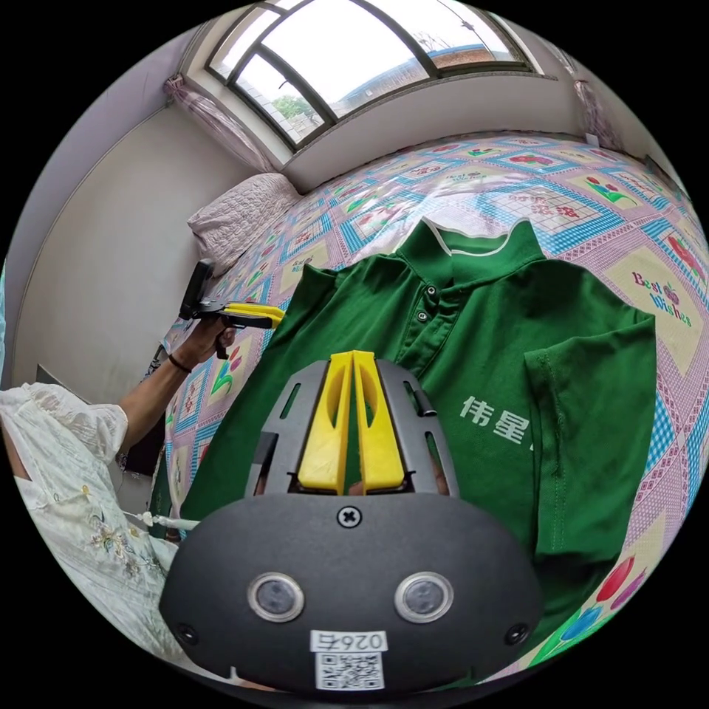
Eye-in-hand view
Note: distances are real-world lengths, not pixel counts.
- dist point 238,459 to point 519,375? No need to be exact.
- about 17 inches
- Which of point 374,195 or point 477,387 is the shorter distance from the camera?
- point 477,387
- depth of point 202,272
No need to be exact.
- about 11 inches
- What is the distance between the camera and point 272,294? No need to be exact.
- about 24 inches
